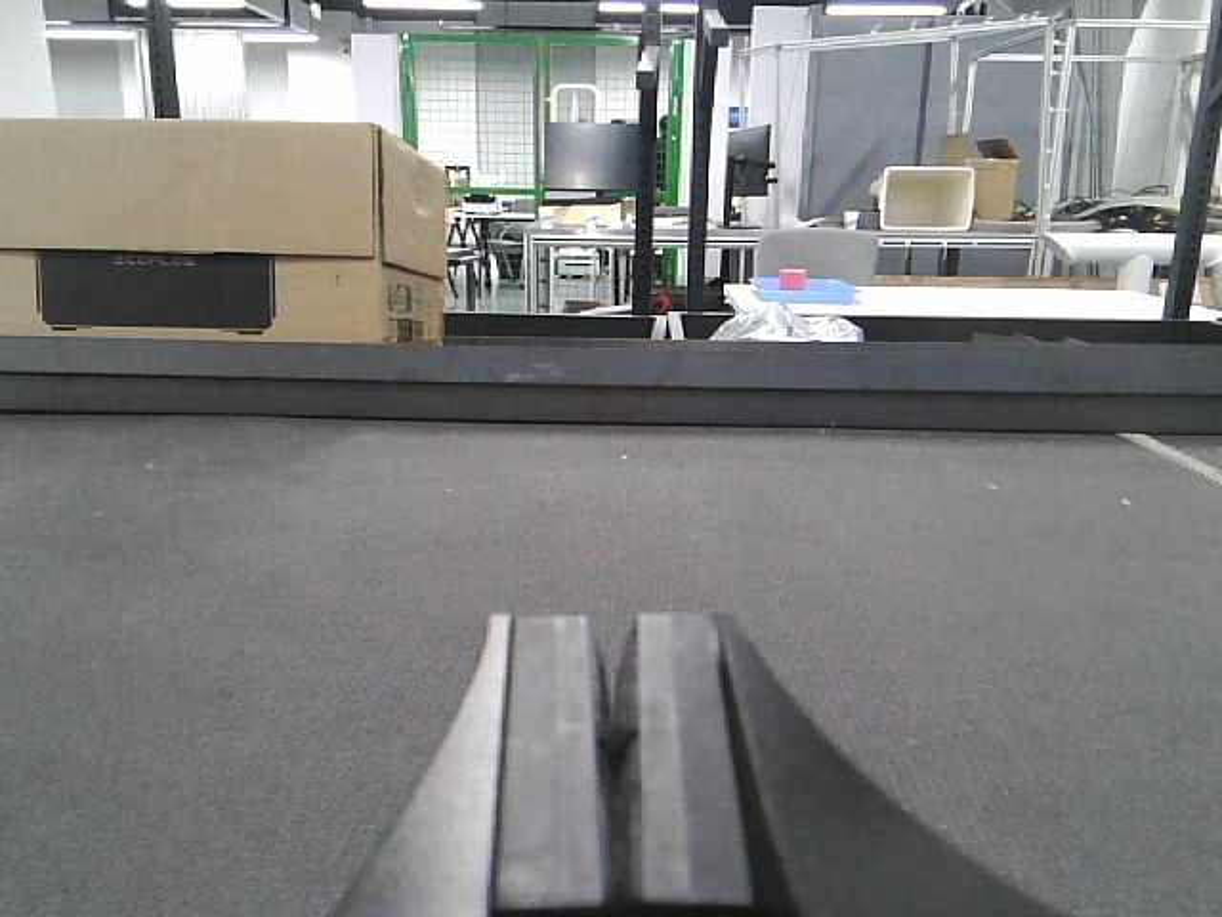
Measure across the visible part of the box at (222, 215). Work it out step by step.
Actual size ≈ 21.4 cm
Endpoints: (220, 335), (224, 123)
Apparent size = sqrt((224 - 220)^2 + (335 - 123)^2) = 212 px
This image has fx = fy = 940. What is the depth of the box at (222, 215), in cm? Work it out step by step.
Distance from the camera = focal length * actual size / apparent size = 940 * 21.4 / 212 = 94.9 cm
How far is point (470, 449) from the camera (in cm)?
85.8
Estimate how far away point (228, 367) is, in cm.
96.7
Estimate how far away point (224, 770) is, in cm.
39.5
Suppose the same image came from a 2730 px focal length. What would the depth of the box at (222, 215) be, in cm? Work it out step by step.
Distance from the camera = focal length * actual size / apparent size = 2730 * 21.4 / 212 = 275.6 cm
